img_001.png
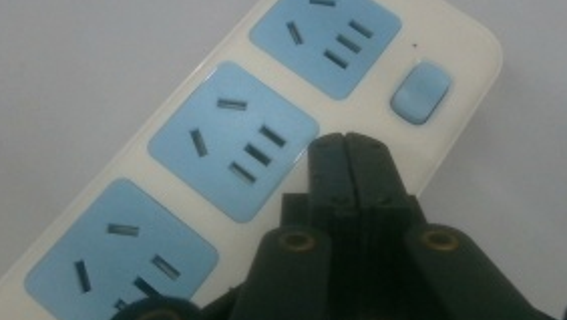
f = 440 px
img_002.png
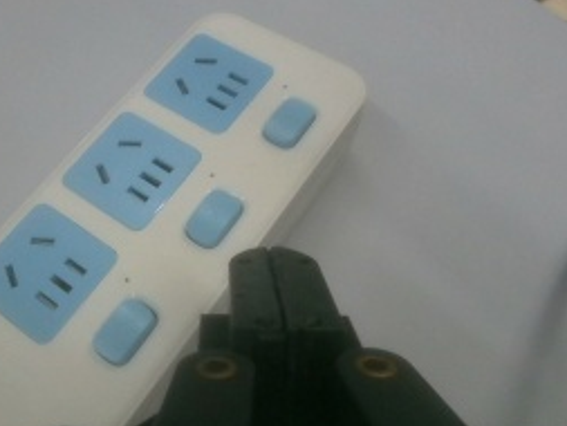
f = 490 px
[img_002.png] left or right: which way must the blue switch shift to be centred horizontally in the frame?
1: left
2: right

2: right

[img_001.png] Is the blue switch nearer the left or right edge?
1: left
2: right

2: right

